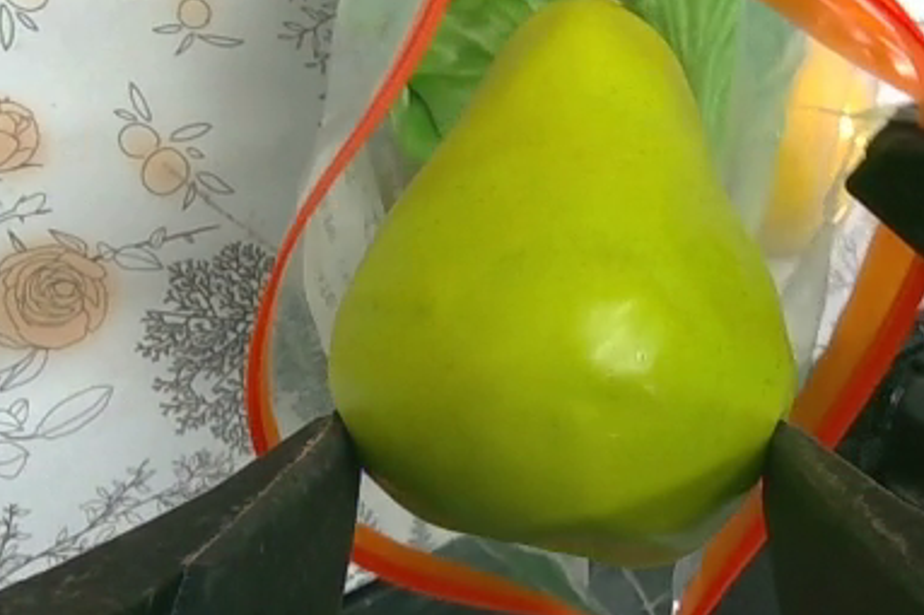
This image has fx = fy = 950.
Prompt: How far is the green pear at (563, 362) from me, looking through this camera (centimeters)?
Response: Approximately 11.9 cm.

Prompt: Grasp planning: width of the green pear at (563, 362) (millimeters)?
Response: I'd estimate 63 mm.

